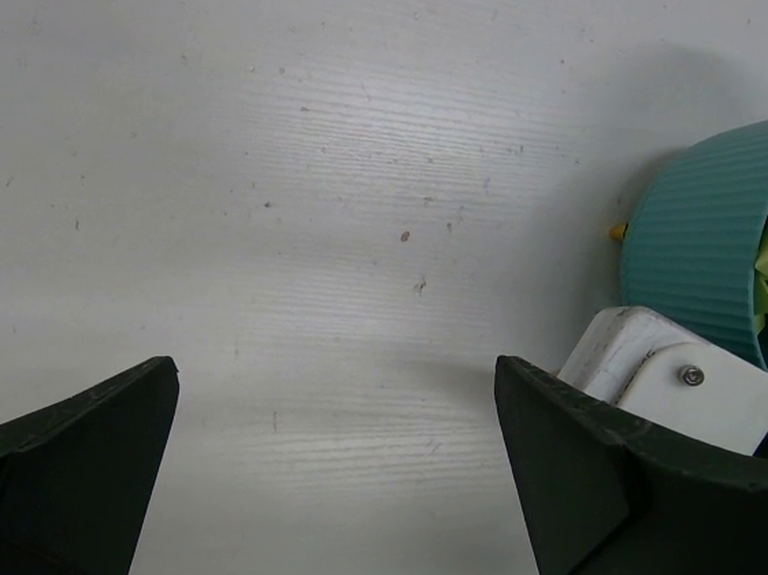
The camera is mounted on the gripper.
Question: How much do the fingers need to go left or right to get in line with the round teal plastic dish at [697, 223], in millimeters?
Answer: Right by 159 mm

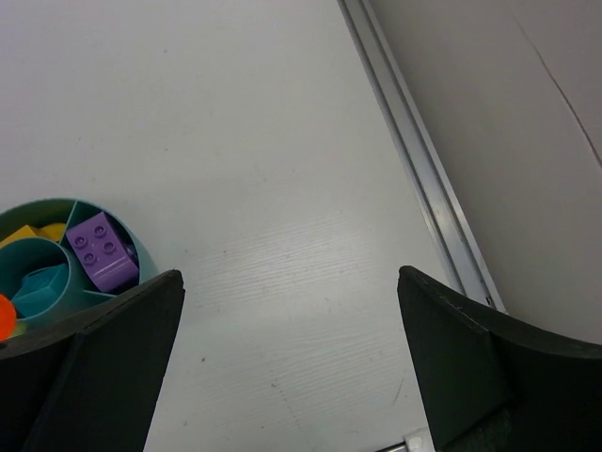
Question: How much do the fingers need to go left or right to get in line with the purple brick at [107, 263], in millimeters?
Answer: Left by 146 mm

